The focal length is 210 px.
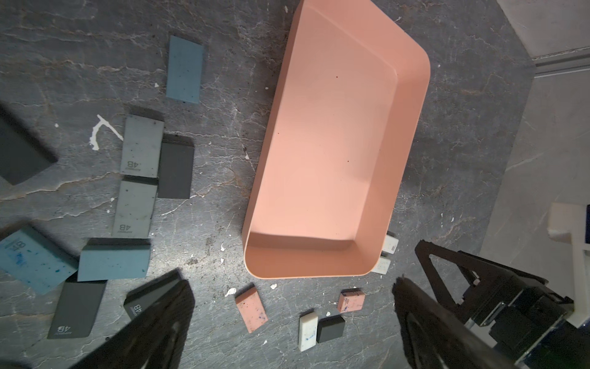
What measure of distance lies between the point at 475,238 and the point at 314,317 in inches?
18.08

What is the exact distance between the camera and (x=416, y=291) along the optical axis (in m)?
0.084

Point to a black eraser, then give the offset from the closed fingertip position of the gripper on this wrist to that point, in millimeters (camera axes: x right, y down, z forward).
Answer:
(76, 311), offset (-170, 49, 66)

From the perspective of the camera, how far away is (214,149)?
19.5 cm

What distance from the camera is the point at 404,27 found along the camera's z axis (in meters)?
0.277

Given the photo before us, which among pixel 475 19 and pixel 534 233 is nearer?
pixel 475 19

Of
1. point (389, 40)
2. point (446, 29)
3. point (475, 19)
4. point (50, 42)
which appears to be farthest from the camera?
point (475, 19)

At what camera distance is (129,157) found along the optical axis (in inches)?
6.28

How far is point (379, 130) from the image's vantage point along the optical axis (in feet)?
0.920

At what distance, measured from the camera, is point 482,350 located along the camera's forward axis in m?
0.058

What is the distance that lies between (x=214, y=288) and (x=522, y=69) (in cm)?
72.7

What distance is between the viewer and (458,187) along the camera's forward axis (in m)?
0.416

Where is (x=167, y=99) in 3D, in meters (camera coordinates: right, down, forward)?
(-0.106, -0.060, 0.173)

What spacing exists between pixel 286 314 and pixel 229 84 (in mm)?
264

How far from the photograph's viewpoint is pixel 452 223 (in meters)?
0.429

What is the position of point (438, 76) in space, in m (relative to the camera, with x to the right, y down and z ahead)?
(0.230, -0.150, 0.329)

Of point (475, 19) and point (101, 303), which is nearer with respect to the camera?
point (101, 303)

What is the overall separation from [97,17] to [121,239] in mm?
157
